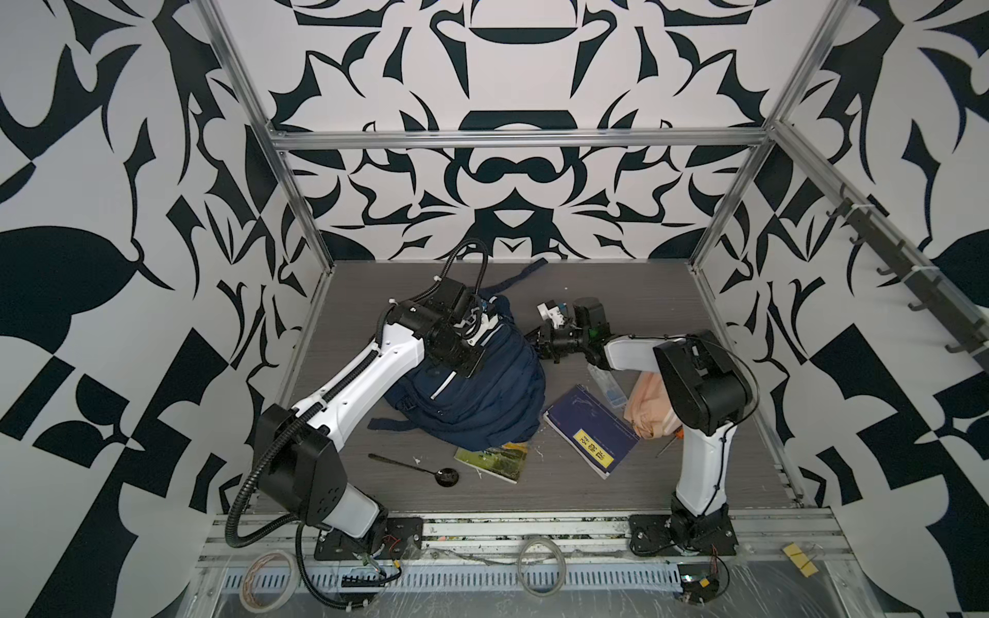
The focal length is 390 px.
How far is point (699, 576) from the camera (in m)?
0.725
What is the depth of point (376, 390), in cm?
50.8
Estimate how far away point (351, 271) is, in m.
1.241
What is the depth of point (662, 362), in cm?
57.8
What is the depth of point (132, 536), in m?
0.598
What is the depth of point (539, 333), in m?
0.912
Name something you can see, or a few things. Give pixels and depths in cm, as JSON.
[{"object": "white slotted cable duct", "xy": [601, 577], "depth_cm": 71.7}, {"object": "beige tape roll", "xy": [249, 578], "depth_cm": 70.4}, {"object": "green lit circuit board", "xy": [700, 583], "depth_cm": 71.4}]
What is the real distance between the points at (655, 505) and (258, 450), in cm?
73.8
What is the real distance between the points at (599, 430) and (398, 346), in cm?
56.0
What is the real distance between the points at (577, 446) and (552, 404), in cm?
10.7
